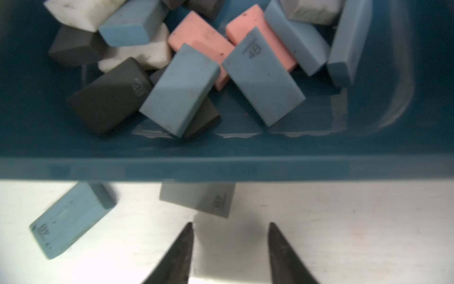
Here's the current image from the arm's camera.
**Would a small leftward shift of the gripper, as seen by the wrist camera, take it toward or away from the dark eraser at column 112, row 98?**
toward

**The arm must reach the dark eraser at column 112, row 98, starting from the blue eraser at column 257, row 72; which direction across the image is that, right or left?**
left

